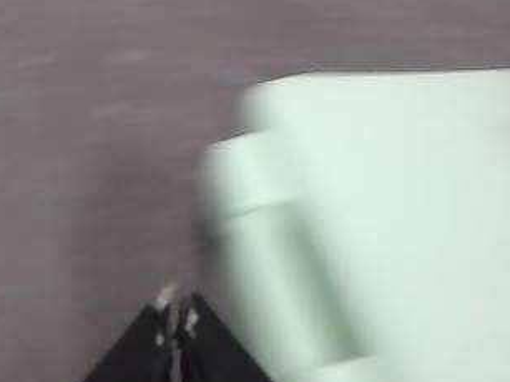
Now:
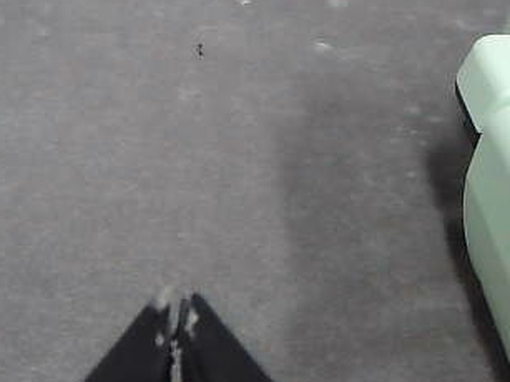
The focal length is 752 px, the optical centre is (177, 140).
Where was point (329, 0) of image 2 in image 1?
[119, 55]
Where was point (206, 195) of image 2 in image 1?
[2, 291]
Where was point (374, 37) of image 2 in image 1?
[159, 95]
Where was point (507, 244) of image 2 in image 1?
hidden
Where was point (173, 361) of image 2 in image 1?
on the gripper
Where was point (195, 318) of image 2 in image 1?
on the gripper
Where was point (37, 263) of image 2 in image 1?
out of view
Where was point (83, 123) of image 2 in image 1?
out of view
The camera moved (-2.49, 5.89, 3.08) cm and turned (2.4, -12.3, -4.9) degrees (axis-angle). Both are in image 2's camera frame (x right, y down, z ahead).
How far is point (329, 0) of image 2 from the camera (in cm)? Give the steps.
Match in image 1: (119, 55)
Lens distortion: small
Corrected for the turn = (119, 55) rotated by (-2.4, 12.3, 4.9) degrees = (287, 89)
Shift in y = 89 - 0 = 89 px
Pixels from centre = 89 - 140 = -51 px
Depth = (focal length × move down - pixels from centre × move ahead) / shift = (752 × 5.89 - (-51) × 3.08) / 89 = (4429.28 - (-157.08)) / 89 = 4586.36 / 89 = 51.5 cm
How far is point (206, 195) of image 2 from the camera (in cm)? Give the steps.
Match in image 1: (2, 291)
Lens distortion: small
Corrected for the turn = (2, 291) rotated by (-2.4, 12.3, 4.9) degrees = (152, 311)
Shift in y = 311 - 195 = 116 px
Pixels from centre = 311 - 140 = 171 px
Depth = (focal length × move down - pixels from centre × move ahead) / shift = (752 × 5.89 - 171 × 3.08) / 116 = (4429.28 - 526.68) / 116 = 3902.6 / 116 = 33.6 cm
